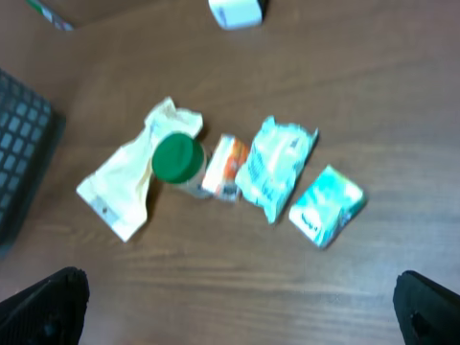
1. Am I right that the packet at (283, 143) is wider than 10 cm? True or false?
false
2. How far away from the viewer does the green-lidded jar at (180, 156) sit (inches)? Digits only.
15.2
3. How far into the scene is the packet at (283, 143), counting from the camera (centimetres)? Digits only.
39.9
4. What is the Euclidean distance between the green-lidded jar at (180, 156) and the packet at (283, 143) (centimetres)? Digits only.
13.0
